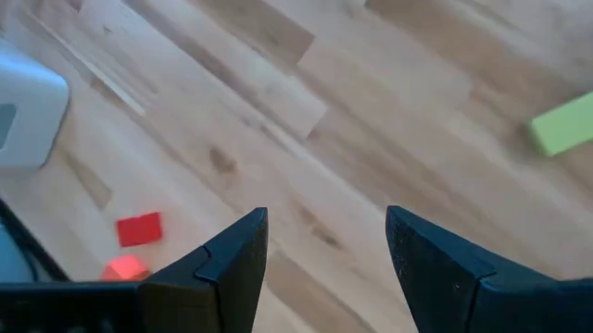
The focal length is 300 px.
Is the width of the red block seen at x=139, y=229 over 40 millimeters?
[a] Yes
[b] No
b

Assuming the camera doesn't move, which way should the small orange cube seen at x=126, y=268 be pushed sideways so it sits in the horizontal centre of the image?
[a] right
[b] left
a

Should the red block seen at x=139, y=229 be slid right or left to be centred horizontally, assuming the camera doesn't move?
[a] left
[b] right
b

